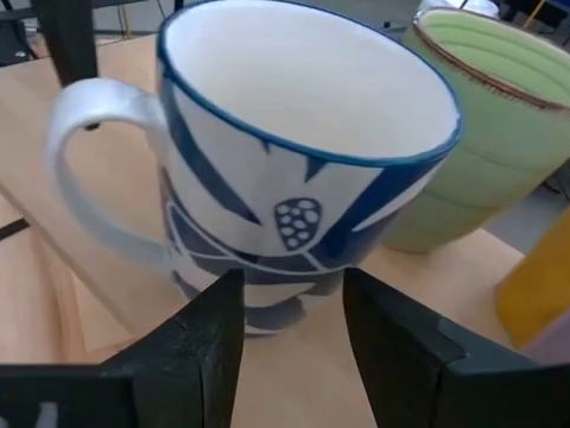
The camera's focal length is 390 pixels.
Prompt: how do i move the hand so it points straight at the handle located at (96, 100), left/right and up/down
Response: left 2.0 in and up 1.9 in

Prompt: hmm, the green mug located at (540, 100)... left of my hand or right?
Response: right

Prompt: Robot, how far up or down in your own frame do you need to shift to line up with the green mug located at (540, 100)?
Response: up 1.9 in

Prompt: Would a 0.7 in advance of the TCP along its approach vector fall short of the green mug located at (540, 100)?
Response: yes

